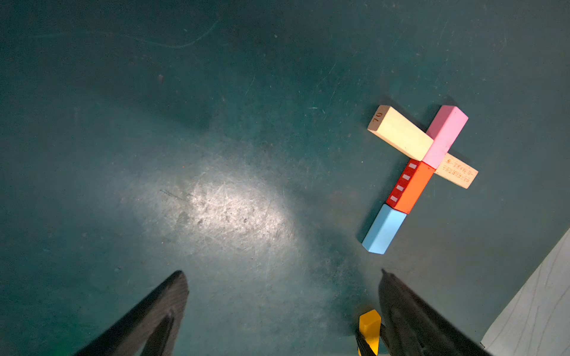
Input: what correction lines the end effector up with the plain tan block seen at <390, 126>? horizontal and vertical
Output: Right by 0.101 metres / up by 0.041 metres.
Input: Right or left: which way to slide the gripper toward the light blue block seen at <389, 220>?
Output: Right.
Input: how do i move the hand so it points straight at the pink block seen at <450, 120>, left/right and up/down
Output: Right by 0.171 metres / up by 0.042 metres.
Input: If I'm looking through this camera, how far away is the plain tan block seen at <390, 126>?
Output: 0.187 metres.
